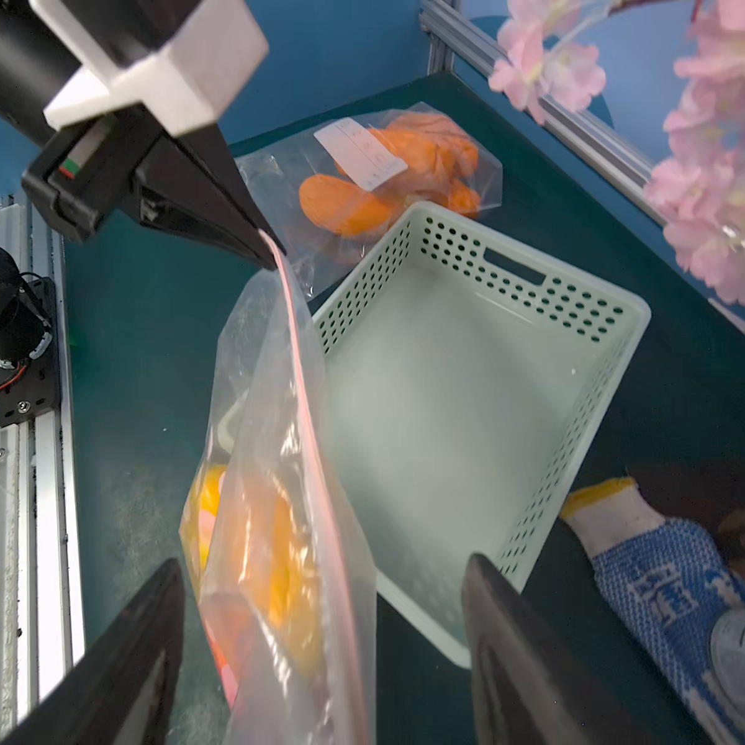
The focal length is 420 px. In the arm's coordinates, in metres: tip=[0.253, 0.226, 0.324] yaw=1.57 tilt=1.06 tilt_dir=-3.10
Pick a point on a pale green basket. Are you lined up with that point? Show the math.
Pale green basket: pixel (481, 343)
Where the gripper would land if it went straight down: (340, 633)
Offset right in the picture ≈ 0.168 m
Offset up in the picture ≈ 0.263 m
Picture right, in the arm's axes = (cos(yaw), sin(yaw)) = (cos(1.57), sin(1.57)) = (0.001, 1.000)
Picture up, in the arm's axes = (-sin(yaw), cos(yaw)) = (-1.000, 0.001)
Move = offset right · picture right + offset up · picture up = 0.168 · (0.001, 1.000) + 0.263 · (-1.000, 0.001) = (-0.263, 0.168) m
New position = tip + move = (0.253, 0.226) + (-0.263, 0.168) = (-0.010, 0.394) m
Distance to move = √((-0.263)² + 0.168²) = 0.312 m
Lined up (within 0.02 m)? 0.312 ≥ 0.02, so no
